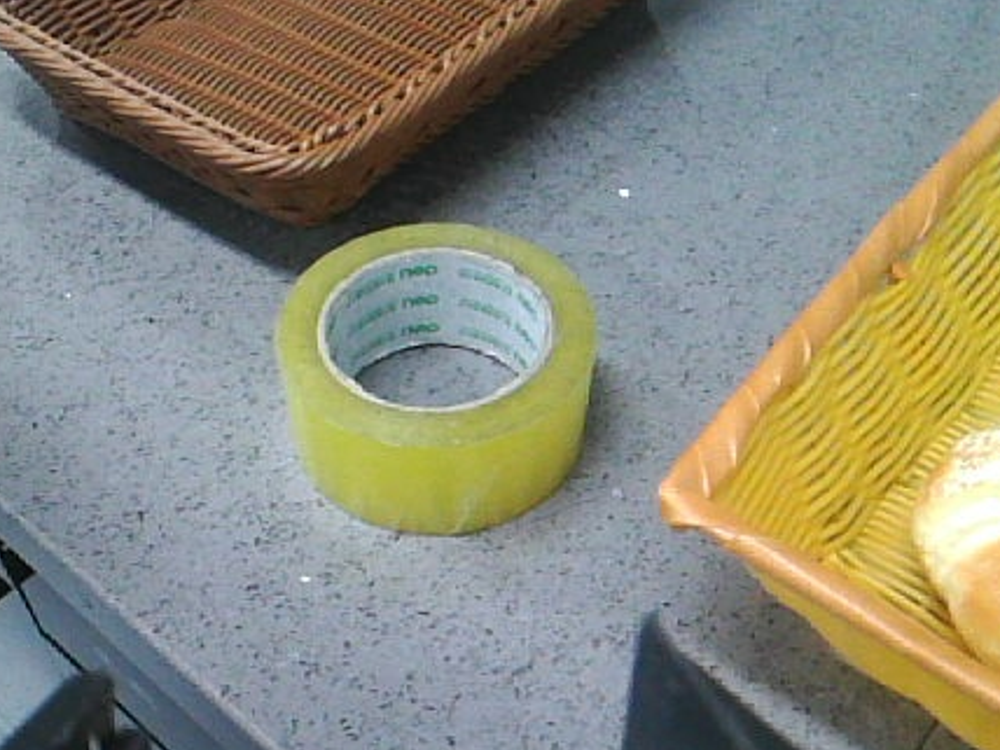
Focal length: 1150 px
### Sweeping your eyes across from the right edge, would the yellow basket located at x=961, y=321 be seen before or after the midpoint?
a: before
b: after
a

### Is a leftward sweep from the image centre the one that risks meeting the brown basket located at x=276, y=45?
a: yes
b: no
a

